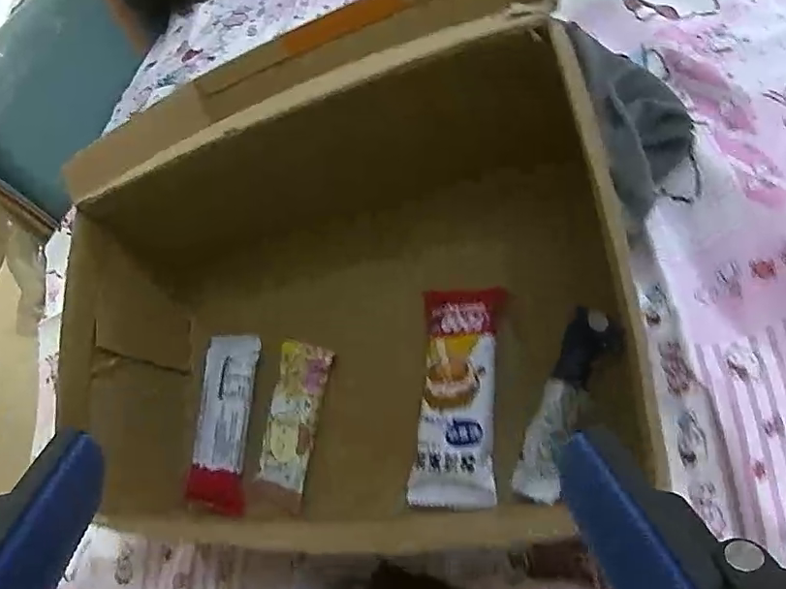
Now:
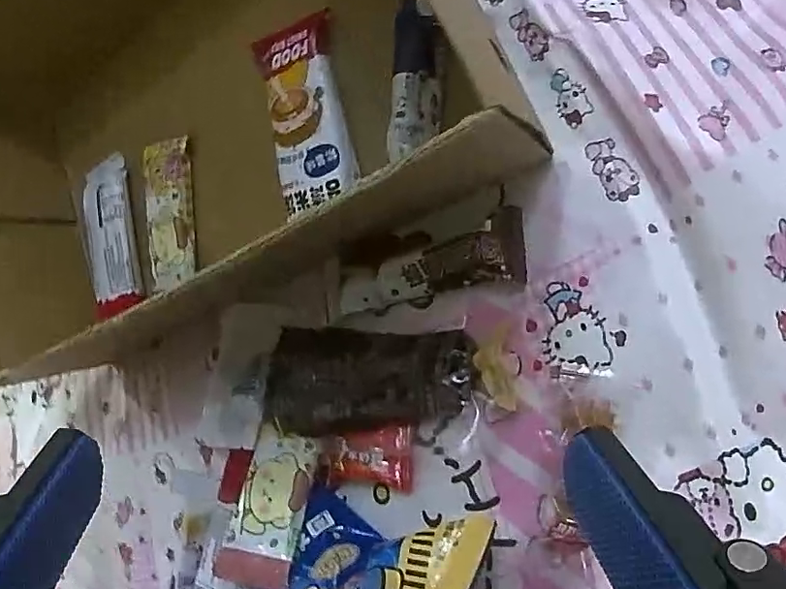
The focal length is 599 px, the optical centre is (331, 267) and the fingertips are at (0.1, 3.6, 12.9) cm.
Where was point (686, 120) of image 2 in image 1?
[780, 494]
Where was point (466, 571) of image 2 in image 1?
out of view
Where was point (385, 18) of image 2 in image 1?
[558, 319]
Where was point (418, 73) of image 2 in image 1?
[573, 383]
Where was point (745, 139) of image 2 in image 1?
out of view
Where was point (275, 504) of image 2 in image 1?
out of view
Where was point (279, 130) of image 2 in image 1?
[432, 390]
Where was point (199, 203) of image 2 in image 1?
[326, 419]
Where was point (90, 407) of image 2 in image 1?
[152, 549]
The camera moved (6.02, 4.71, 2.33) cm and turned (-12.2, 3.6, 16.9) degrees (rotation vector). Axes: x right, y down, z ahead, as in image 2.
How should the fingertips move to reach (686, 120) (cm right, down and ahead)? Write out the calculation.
Match in image 1: (780, 494)
Lens distortion: too large to triangulate
Depth ≈ 17.6 cm
Right of the camera ≈ 12.3 cm
Down from the camera ≈ -5.1 cm
Offset = (right, down, depth) − fingertips = (12.3, -5.1, 17.6) − (0.1, 3.6, 12.9) = (12.2, -8.7, 4.7) cm
Between the fingers? no
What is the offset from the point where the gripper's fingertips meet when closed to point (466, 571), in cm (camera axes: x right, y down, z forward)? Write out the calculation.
Match in image 1: out of view, so can't triangulate
Depth ≈ 16.9 cm
Right of the camera ≈ 4.3 cm
Down from the camera ≈ 9.6 cm
Offset = (right, down, depth) − fingertips = (4.3, 9.6, 16.9) − (0.1, 3.6, 12.9) = (4.2, 6.0, 4.0) cm
Between the fingers? no
